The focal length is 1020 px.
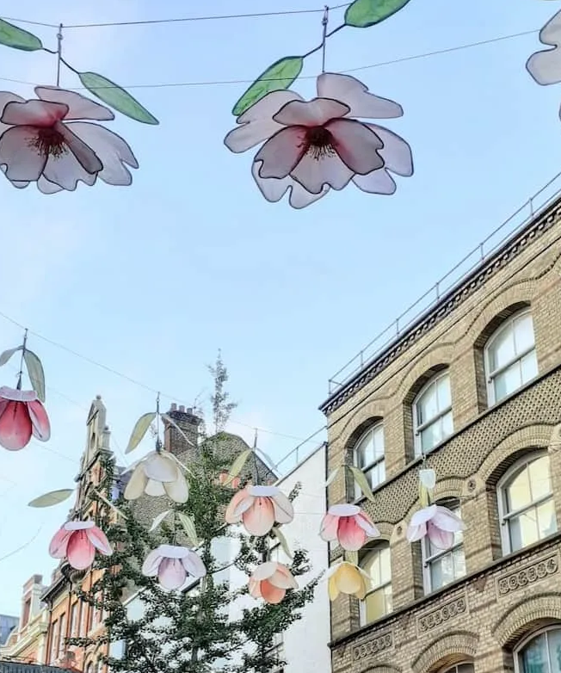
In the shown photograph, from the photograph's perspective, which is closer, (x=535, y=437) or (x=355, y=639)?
(x=535, y=437)

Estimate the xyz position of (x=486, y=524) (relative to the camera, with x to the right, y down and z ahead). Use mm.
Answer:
(3518, 3208, 17121)

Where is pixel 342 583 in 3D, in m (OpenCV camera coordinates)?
(0.40, 1.62, 6.61)

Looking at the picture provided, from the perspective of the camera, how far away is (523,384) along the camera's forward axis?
57.3 ft

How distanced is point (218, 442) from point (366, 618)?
186 inches

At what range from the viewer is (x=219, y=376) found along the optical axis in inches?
1055

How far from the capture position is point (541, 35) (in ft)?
9.57

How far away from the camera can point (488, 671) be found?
16009 millimetres

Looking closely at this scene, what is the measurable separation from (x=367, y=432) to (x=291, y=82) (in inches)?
763

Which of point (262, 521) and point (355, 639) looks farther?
point (355, 639)

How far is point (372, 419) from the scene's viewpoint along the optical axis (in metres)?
21.9

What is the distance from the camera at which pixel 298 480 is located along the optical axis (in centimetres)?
2500

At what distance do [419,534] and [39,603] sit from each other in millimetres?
42832

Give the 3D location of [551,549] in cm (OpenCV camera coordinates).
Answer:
(420, 330, 1550)

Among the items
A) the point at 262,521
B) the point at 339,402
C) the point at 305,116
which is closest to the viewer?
the point at 305,116

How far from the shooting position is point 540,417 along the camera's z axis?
16601mm

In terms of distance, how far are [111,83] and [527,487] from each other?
14.8 m

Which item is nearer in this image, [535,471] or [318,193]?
[318,193]

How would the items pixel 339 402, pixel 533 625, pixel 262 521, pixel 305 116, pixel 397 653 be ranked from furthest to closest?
pixel 339 402, pixel 397 653, pixel 533 625, pixel 262 521, pixel 305 116

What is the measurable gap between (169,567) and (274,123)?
4.84 m

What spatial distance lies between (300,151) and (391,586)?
17.3 m

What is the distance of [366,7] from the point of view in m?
2.92

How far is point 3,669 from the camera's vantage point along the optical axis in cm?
1791
